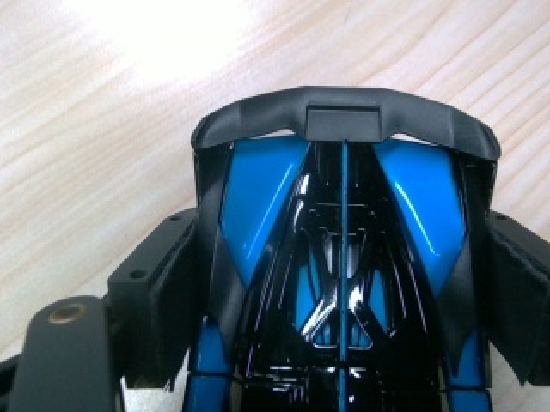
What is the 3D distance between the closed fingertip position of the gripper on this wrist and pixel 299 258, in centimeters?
3.8

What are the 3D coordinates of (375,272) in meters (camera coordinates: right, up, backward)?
(0.020, -0.013, -0.075)

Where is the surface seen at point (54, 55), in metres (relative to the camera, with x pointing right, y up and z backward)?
(-0.087, 0.060, -0.152)

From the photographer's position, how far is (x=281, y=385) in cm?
7.1

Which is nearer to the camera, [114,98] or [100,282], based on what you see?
[100,282]

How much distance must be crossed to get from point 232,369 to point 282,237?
0.090ft

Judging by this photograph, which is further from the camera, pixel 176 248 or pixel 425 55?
pixel 425 55

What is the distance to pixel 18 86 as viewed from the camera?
14.7cm

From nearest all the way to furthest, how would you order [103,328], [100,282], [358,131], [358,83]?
1. [103,328]
2. [358,131]
3. [100,282]
4. [358,83]

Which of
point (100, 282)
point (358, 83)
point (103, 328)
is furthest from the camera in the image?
point (358, 83)

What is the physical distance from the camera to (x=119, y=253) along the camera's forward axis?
0.118 metres

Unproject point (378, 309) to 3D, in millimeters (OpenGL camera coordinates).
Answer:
(21, -21, -73)

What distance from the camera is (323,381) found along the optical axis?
70 millimetres

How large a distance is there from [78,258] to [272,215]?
0.241 ft

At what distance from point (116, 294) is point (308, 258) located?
3.6cm

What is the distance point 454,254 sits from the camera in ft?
0.239

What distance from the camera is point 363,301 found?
7.3 centimetres

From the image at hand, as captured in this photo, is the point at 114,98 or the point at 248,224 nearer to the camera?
the point at 248,224

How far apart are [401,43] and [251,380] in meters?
0.130

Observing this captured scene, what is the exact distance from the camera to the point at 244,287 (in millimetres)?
76

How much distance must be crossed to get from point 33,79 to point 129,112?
0.143ft

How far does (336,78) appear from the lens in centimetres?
13.7

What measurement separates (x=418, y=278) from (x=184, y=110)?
101 mm

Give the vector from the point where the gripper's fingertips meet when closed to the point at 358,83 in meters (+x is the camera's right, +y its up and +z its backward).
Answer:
(0.014, 0.053, -0.023)

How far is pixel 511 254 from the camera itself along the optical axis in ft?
0.225

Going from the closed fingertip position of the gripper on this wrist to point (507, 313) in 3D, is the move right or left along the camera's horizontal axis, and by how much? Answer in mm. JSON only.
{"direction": "right", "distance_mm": 29}

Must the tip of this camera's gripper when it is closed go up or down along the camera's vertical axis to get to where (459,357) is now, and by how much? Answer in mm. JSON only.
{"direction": "down", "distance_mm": 21}
